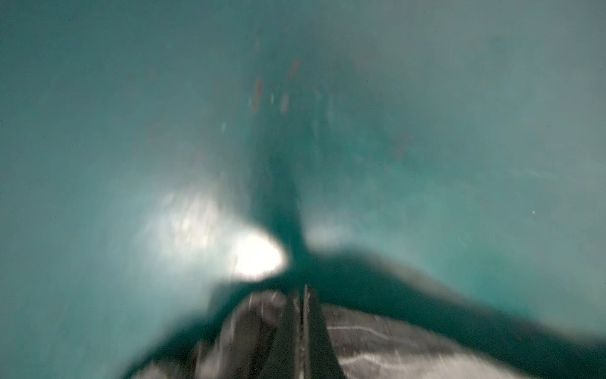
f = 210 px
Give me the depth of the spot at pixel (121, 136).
7.9 cm.
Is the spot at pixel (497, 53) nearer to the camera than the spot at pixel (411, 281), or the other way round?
The spot at pixel (497, 53).
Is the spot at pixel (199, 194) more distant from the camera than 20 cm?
No.
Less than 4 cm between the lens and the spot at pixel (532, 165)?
No.
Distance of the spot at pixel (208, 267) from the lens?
10.2 cm.
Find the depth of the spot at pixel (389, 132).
8.9 cm.
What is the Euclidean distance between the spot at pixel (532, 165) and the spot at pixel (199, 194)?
15.4 cm.
